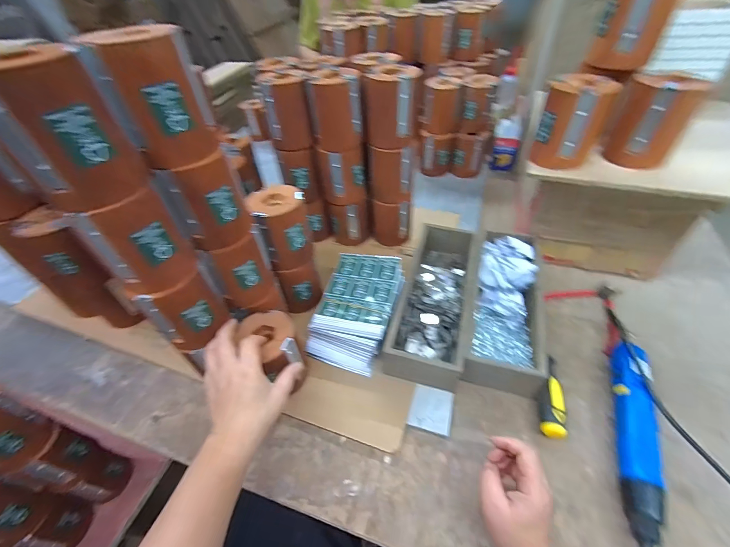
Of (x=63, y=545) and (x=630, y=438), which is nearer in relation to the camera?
(x=630, y=438)

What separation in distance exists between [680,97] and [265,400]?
592mm

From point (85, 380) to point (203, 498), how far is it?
13.88 inches

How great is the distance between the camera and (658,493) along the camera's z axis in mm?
332

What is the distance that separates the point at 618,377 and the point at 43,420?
79.9 centimetres

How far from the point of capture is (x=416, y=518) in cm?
35.5

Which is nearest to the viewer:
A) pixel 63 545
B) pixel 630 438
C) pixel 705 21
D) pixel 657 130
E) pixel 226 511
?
pixel 226 511

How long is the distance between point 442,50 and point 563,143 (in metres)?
0.556

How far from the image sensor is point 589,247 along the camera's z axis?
546 mm

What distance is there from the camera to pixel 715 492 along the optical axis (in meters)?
0.338

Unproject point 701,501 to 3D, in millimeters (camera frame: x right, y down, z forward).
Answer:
(360, 244, 343)

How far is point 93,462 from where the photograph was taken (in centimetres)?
52.8

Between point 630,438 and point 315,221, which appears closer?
point 630,438

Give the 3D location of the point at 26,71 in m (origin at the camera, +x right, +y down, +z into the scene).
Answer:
(-0.218, -0.130, 0.206)

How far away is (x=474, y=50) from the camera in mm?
813

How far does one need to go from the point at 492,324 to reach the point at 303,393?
0.300 metres

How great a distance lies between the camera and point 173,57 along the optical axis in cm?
27.0

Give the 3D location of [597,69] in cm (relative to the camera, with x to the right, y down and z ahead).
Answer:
(31.9, -28.1, 44.0)

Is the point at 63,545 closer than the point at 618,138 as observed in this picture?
No

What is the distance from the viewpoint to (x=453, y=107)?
0.725 meters

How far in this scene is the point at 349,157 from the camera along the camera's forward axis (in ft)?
1.759

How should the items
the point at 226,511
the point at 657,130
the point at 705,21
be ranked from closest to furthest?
the point at 226,511 < the point at 657,130 < the point at 705,21

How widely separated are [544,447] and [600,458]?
2.59 inches
